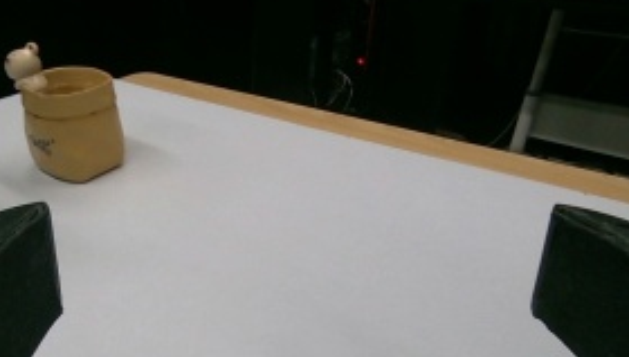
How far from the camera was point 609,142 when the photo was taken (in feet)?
5.145

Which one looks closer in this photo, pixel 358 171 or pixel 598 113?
pixel 358 171

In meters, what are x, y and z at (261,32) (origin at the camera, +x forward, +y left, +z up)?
(1.498, 0.164, 0.444)

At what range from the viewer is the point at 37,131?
0.368 metres

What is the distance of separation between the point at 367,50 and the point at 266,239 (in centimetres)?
186.7

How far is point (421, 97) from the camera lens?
1775 mm

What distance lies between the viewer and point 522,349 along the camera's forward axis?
0.840ft

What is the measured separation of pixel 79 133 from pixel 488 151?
38.5 centimetres

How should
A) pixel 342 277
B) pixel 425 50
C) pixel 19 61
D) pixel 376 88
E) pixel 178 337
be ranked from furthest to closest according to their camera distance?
1. pixel 376 88
2. pixel 425 50
3. pixel 19 61
4. pixel 342 277
5. pixel 178 337

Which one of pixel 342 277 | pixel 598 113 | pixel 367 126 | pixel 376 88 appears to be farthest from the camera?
pixel 376 88

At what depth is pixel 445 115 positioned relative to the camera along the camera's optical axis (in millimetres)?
1769

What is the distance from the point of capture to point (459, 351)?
251 mm

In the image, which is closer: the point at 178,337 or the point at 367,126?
the point at 178,337

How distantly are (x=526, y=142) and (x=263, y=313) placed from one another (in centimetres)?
156.3

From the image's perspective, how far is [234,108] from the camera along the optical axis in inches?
21.52

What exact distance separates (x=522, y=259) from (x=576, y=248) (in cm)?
25.6

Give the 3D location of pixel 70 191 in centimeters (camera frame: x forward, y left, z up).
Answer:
(37.0, 19.6, -1.1)

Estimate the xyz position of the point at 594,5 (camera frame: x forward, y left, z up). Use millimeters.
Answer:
(988, -511, 318)

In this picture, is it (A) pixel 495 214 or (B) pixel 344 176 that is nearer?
(A) pixel 495 214

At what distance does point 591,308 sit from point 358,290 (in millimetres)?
209

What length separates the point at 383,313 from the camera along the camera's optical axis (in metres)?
0.272

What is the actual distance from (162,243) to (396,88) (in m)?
1.699

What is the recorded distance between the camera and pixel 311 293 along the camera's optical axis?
28.3 centimetres
